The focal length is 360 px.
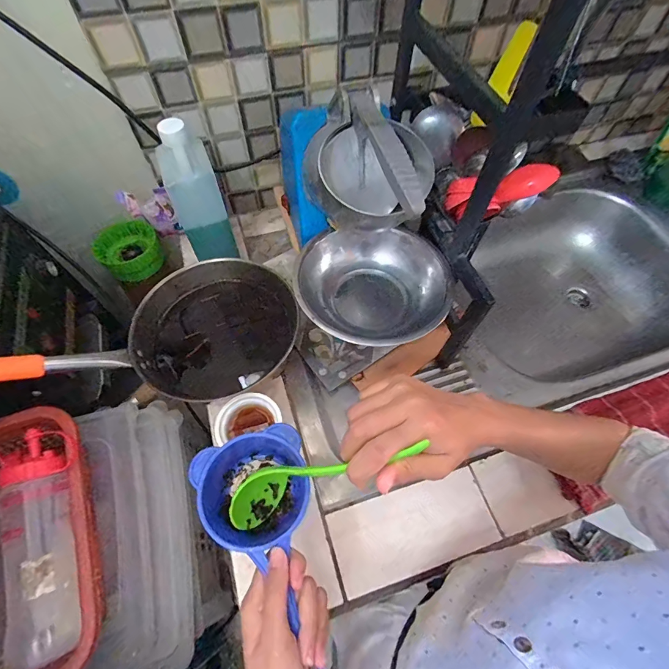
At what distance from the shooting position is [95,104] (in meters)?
0.47

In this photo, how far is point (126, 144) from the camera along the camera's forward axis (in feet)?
1.70

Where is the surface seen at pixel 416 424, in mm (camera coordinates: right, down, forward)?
(55, 61, 243)

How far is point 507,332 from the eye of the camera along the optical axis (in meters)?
0.89

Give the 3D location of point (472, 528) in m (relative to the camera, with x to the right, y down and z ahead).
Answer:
(0.161, 0.226, 0.424)

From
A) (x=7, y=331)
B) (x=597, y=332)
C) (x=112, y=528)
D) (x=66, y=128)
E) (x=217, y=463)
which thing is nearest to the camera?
(x=217, y=463)

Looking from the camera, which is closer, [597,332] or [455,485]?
[455,485]

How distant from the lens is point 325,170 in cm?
41.0

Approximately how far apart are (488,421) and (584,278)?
70.3 cm

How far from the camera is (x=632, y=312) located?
73.6 cm

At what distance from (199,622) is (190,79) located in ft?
2.17

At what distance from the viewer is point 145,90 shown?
18.36 inches

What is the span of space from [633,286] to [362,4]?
0.70 m

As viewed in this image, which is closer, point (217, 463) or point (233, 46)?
point (217, 463)

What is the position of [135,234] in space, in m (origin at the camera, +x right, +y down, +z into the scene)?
(-0.344, -0.173, 0.627)

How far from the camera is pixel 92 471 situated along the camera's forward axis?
44.3 centimetres

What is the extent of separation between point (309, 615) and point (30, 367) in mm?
342

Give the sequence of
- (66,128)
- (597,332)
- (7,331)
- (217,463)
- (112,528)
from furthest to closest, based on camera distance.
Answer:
(597,332)
(66,128)
(112,528)
(7,331)
(217,463)

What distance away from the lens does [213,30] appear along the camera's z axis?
43.5 centimetres

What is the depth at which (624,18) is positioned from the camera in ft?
1.87

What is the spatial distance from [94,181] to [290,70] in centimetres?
33.2

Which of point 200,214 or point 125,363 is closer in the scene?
point 125,363

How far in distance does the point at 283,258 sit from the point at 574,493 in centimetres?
52.3
